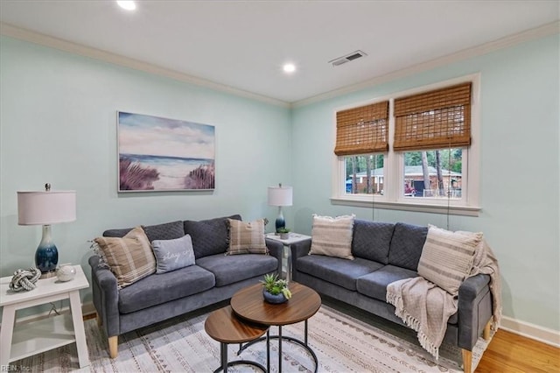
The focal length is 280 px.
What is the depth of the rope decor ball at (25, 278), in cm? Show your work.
Opposite edges: (11, 278), (39, 278)
Actual size ≈ 20.0 cm
Size in the image = 39 − 11 = 28 px
Depth = focal length × actual size / size in the image = 280 × 20.0 / 28 = 200.0 cm
